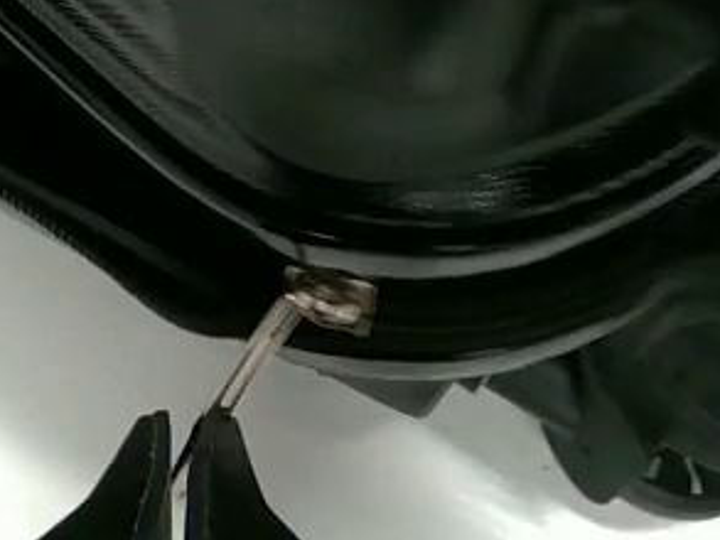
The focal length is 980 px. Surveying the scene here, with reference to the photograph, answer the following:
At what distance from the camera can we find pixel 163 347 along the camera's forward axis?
0.257 metres

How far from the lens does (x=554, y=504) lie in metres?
0.249

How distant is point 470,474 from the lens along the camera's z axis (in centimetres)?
25.0

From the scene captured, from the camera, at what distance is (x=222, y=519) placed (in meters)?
0.099

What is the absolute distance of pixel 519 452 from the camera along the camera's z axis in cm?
25.2

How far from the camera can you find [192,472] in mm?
116

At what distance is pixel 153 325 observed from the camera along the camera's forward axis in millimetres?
259

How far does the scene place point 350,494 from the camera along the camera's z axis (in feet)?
0.815

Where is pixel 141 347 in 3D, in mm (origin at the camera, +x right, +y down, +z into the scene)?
(-59, 21, 257)

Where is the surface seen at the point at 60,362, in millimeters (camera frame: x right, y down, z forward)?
(-81, 25, 256)

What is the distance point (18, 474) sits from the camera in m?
0.248

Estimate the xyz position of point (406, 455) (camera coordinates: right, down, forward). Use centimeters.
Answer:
(1.1, 4.8, 25.2)
